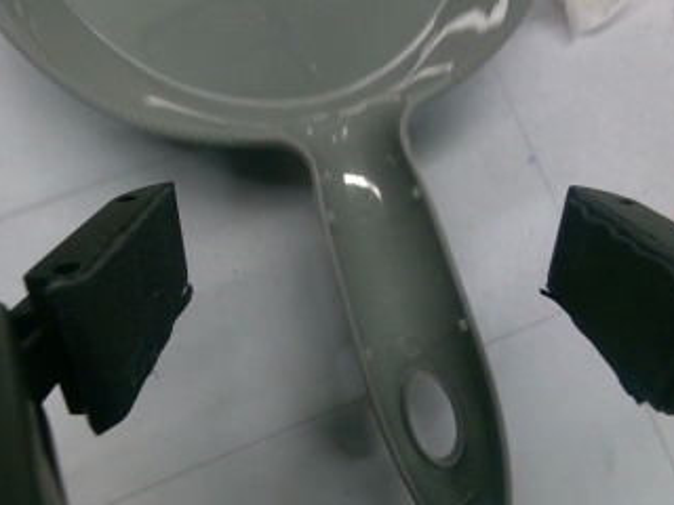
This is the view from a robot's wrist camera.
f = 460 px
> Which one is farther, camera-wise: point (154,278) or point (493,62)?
Between point (493,62) and point (154,278), the one that lies farther from the camera is point (493,62).
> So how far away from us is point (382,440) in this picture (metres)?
Relative to the camera, point (382,440) sits at a depth of 0.137 metres.
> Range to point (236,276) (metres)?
Point (236,276) lies at roughly 0.142 metres from the camera.
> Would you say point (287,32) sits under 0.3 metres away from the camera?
Yep
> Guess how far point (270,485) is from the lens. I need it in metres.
The camera's distance to point (270,485) comes out to 0.134 metres.
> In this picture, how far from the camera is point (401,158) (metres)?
The distance between the lens and point (401,158) is 0.134 metres.
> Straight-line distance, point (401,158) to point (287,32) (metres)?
Straight-line distance, point (401,158) to point (287,32): 0.060 metres.
